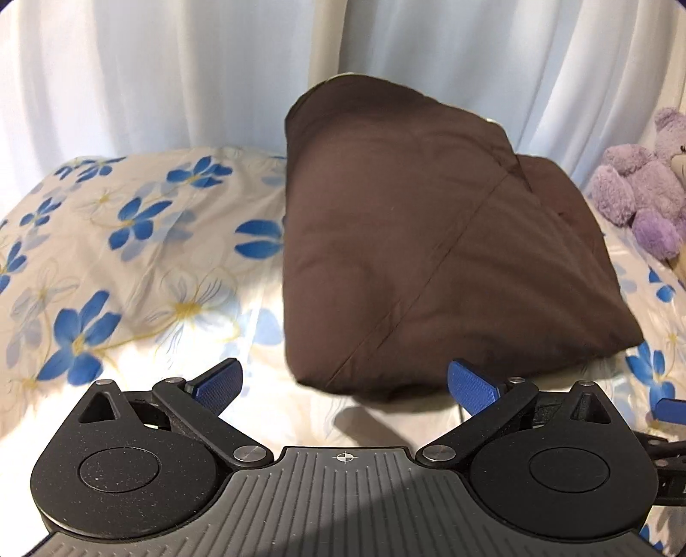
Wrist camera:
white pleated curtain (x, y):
(150, 73)
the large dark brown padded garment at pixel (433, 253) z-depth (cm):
18
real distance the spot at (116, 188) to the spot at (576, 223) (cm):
57
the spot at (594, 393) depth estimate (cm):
7
